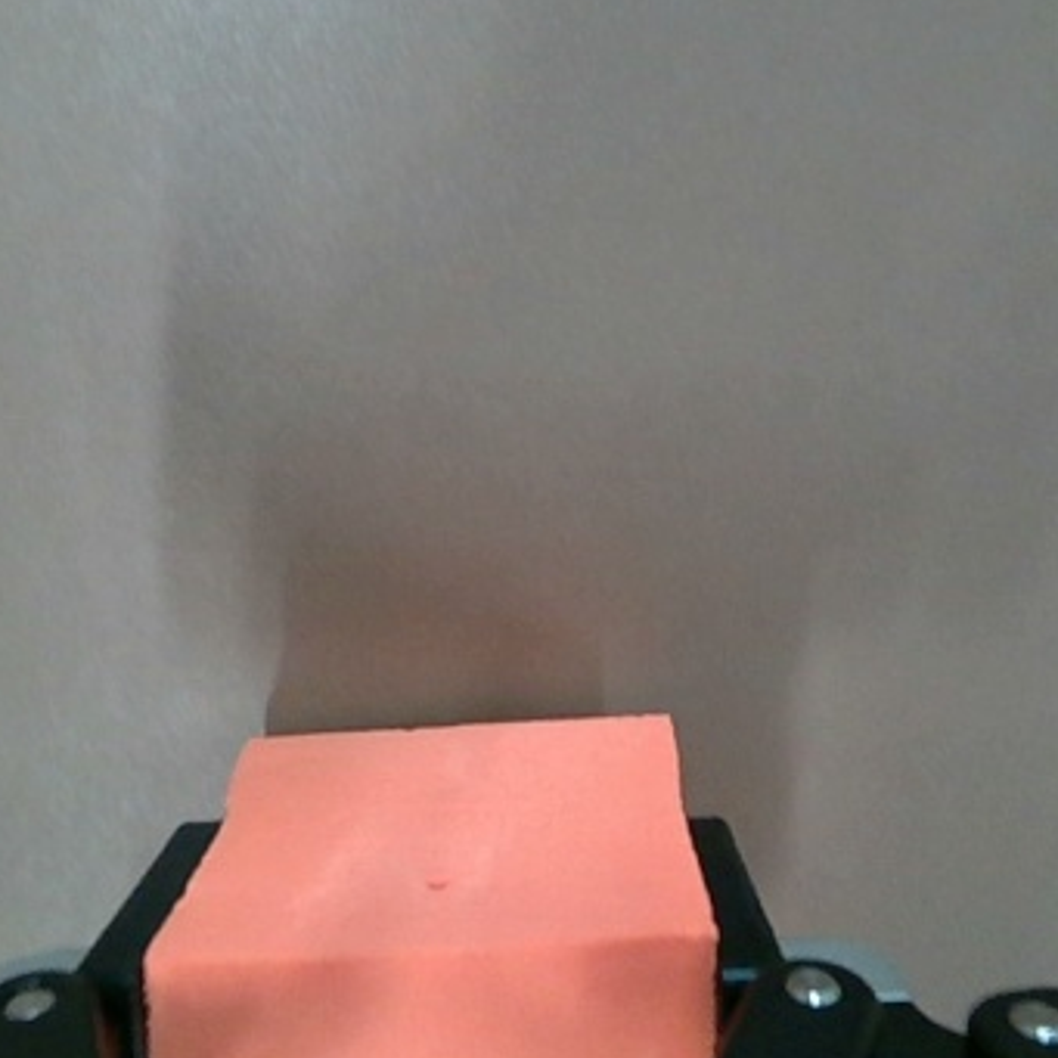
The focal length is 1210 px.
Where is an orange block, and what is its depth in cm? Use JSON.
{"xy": [439, 947], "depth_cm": 11.9}
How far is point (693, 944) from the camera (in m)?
0.118
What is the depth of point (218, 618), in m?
0.177
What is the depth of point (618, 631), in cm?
18.0
